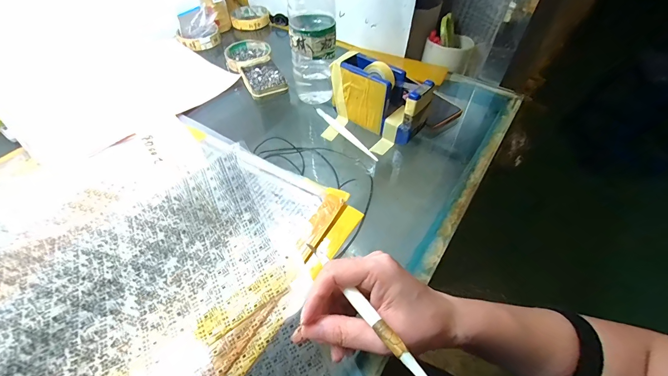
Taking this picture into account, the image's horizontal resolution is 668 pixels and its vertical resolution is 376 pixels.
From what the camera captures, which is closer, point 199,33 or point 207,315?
point 207,315

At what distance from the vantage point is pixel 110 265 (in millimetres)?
293

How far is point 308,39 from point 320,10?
0.168 ft

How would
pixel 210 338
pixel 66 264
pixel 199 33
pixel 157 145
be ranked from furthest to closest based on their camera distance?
pixel 199 33 > pixel 157 145 > pixel 66 264 > pixel 210 338

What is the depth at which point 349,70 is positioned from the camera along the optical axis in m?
0.392

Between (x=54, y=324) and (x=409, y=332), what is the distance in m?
0.300

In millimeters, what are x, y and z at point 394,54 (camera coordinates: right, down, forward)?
(115, -254, 572)

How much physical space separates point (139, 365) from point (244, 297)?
0.094 meters

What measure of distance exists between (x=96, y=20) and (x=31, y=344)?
630 millimetres

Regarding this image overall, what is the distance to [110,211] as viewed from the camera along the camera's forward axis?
1.092 feet

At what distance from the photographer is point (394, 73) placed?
0.394m

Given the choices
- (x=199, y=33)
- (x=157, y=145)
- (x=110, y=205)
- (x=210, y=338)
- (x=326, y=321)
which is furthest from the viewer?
(x=199, y=33)

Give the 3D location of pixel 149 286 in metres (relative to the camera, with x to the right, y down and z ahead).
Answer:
(-0.171, 0.092, 0.280)

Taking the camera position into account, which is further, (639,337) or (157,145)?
(157,145)

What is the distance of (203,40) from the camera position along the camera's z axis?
1.946ft

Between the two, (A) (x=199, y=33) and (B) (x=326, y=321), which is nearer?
(B) (x=326, y=321)

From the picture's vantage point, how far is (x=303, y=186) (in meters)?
0.360

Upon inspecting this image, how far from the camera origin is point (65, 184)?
0.357 meters

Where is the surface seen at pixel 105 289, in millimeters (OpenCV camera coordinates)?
(-212, 94, 279)

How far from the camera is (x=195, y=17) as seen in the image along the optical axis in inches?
23.94

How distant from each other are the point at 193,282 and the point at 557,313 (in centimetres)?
33.6

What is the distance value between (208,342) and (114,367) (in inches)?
2.93

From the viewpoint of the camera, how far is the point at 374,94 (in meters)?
0.385
